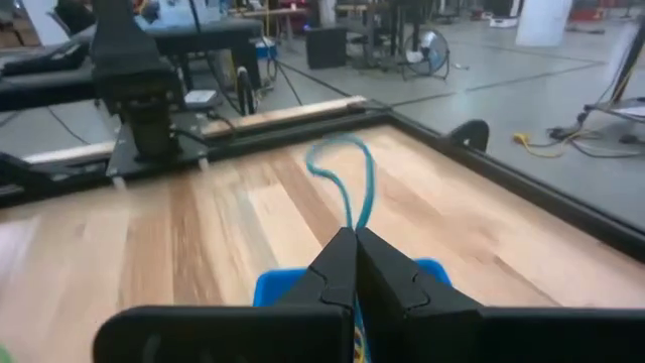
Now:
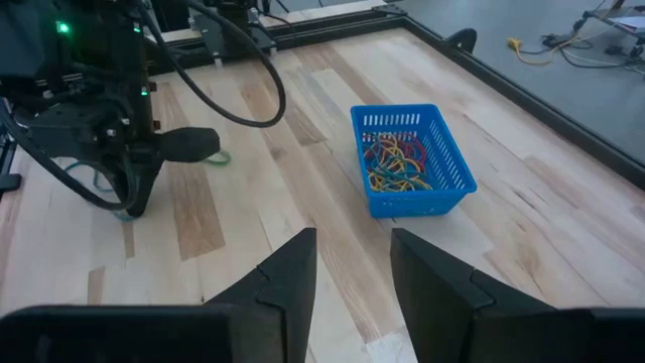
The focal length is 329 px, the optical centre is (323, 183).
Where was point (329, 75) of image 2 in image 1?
[273, 194]
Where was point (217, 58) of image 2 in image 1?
[116, 177]
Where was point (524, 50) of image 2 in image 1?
[532, 144]
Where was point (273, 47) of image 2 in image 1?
[203, 158]
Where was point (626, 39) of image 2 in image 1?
[638, 128]
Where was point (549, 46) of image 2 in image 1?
[558, 139]
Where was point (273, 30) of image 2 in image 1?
[214, 137]
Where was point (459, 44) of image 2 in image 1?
[465, 142]
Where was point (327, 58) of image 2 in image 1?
[277, 170]
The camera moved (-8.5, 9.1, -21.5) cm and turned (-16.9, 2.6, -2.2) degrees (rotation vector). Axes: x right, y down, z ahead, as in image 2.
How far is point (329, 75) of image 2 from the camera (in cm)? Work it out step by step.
Match in image 1: (273, 194)
Lens distortion: small
Without the rotation = (273, 194) rotated by (16.9, -2.6, 2.2) degrees = (257, 92)
Parallax in x = 257 − 329 = -72 px
Pixels from centre = 257 − 323 = -66 px
Depth = (focal length × move right − pixels from centre × move ahead) / parallax = (329 × (-8.5) − (-66) × (-21.5)) / (-72) = (-2796.5 − 1419) / (-72) = -4215.5 / (-72) = 58.5 cm
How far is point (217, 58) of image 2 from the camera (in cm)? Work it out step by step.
Match in image 1: (116, 177)
Lens distortion: small
Without the rotation = (116, 177) rotated by (16.9, -2.6, 2.2) degrees = (84, 65)
Parallax in x = 84 − 217 = -133 px
Pixels from centre = 84 − 323 = -239 px
Depth = (focal length × move right − pixels from centre × move ahead) / parallax = (329 × (-8.5) − (-239) × (-21.5)) / (-133) = (-2796.5 − 5138.5) / (-133) = -7935 / (-133) = 59.7 cm
